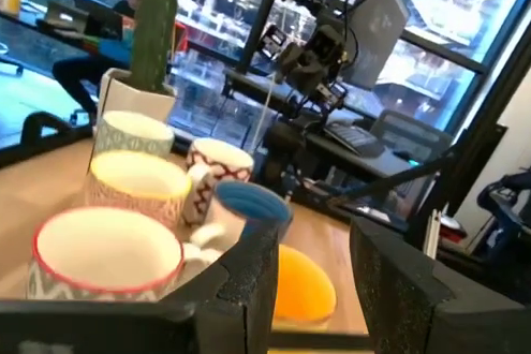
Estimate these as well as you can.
The gripper is lined up with the red-rimmed white ceramic mug located at (109, 256) once it moves 5.2in left and 3.4in down.
Along where the gripper points, the separation between its tips and the red-rimmed white ceramic mug located at (109, 256) is 4.5in.
The green-and-white patterned mug located at (131, 132) sits 13.7in from the gripper's fingertips.
